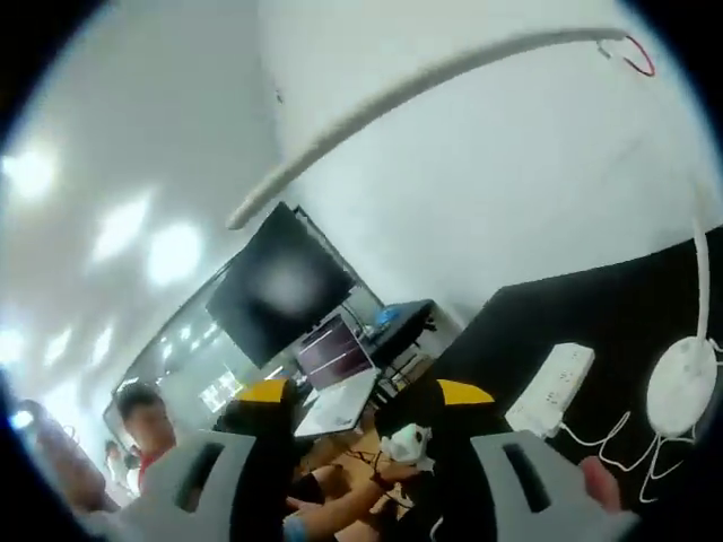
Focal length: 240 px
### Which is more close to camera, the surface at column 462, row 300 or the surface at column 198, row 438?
surface at column 198, row 438

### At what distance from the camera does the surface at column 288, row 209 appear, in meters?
0.685

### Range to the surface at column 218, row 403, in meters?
2.667

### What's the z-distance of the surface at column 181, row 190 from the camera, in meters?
1.324

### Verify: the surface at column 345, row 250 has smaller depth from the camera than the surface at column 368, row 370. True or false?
False.

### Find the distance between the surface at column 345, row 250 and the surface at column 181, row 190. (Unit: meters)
1.633

